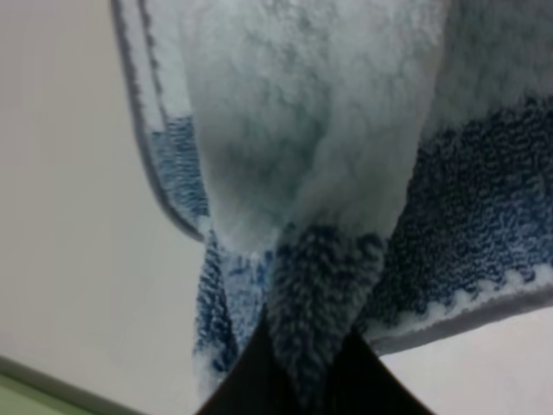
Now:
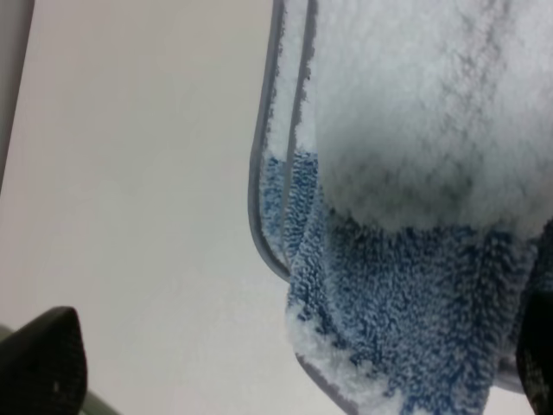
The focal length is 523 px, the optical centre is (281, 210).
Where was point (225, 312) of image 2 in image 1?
[167, 284]
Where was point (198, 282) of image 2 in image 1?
[134, 264]
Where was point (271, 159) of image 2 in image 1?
[153, 133]
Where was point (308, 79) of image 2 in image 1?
[155, 47]
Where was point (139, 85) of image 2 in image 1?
[18, 93]
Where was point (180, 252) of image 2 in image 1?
[110, 242]
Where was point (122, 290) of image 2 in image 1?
[74, 289]
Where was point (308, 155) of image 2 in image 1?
[179, 120]
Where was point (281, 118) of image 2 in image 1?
[147, 91]
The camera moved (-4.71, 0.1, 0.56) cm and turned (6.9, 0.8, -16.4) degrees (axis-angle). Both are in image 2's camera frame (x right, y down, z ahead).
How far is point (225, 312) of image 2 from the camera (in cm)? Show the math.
Same point in image 1: (167, 284)
Lens distortion: small
Corrected for the turn = (167, 284) rotated by (-6.9, -0.8, 16.4) degrees = (131, 312)
Shift in x = 131 - 225 = -94 px
Pixels from centre = 131 - 281 = -150 px
Depth = (focal length * move right - pixels from centre * move ahead) / shift = (523 * (-4.71) - (-150) * 0.56) / (-94) = (-2463.33 - (-84)) / (-94) = -2379.33 / (-94) = 25.3 cm
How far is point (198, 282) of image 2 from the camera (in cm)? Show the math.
Same point in image 1: (134, 264)
Lens distortion: small
Corrected for the turn = (134, 264) rotated by (-6.9, -0.8, 16.4) degrees = (105, 282)
Shift in x = 105 - 198 = -93 px
Pixels from centre = 105 - 281 = -176 px
Depth = (focal length * move right - pixels from centre * move ahead) / shift = (523 * (-4.71) - (-176) * 0.56) / (-93) = (-2463.33 - (-98.56)) / (-93) = -2364.77 / (-93) = 25.4 cm
